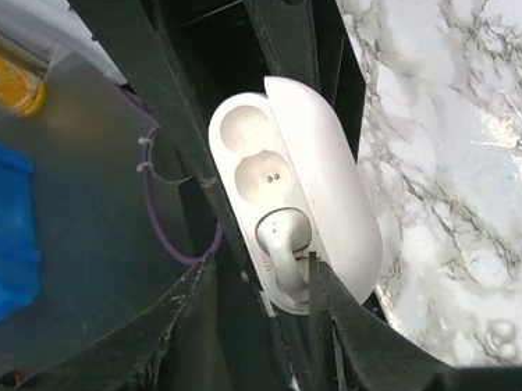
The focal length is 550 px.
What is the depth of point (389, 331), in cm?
9.3
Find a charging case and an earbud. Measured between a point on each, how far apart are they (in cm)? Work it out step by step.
Charging case: pixel (270, 145), depth: about 15.5 cm
Earbud: pixel (286, 230), depth: about 15.2 cm
Offset across the image: about 2.4 cm
Depth offset = 15.5 - 15.2 = 0.3 cm
Straight-line distance = sqrt(offset across the image^2 + depth offset^2) = sqrt(2.4^2 + 0.3^2) = 2.4 cm
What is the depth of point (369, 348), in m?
0.085
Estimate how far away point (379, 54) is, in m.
0.549
